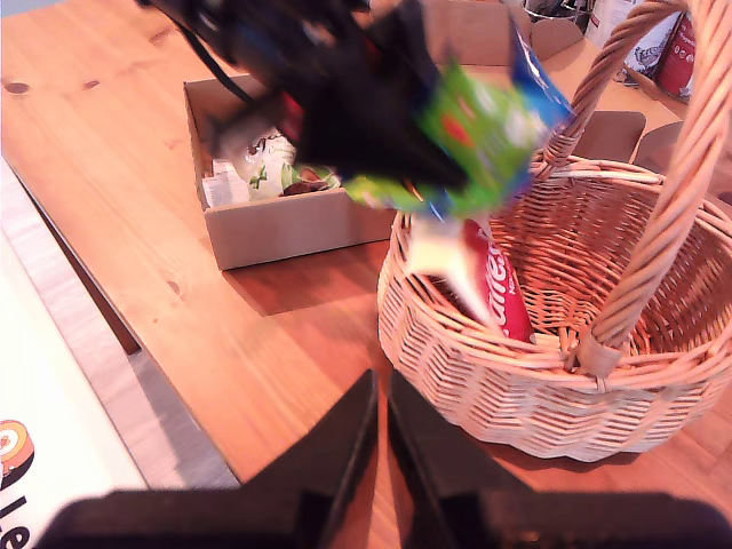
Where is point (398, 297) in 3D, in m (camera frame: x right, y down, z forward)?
(0.015, 0.012, 0.303)

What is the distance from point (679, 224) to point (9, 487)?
378 mm

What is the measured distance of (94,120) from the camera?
58.5cm

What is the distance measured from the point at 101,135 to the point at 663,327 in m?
0.571

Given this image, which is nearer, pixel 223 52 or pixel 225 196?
pixel 223 52

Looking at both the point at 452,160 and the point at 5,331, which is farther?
the point at 5,331

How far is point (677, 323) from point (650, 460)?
0.092 meters

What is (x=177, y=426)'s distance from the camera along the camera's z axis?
1186mm

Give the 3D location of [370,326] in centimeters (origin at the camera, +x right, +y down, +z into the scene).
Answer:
(-0.3, 3.9, 40.8)

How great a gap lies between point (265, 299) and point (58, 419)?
0.534 feet

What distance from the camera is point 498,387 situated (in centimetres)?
27.1

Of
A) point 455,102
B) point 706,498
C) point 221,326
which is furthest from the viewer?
point 221,326

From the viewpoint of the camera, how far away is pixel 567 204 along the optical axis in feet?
1.261

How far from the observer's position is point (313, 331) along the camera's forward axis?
1.326 feet

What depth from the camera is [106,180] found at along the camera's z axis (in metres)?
0.518

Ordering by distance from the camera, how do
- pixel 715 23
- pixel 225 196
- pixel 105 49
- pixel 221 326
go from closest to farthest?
pixel 715 23 < pixel 221 326 < pixel 225 196 < pixel 105 49

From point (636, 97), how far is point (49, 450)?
1.921 ft

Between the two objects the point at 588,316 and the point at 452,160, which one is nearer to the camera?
the point at 452,160

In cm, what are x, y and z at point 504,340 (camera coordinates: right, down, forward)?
(6.5, 3.1, 25.7)

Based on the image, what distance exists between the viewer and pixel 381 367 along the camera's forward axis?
384mm

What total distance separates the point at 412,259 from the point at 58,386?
10.22 inches

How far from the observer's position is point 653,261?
0.648ft

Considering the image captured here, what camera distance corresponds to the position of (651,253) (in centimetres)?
19.7
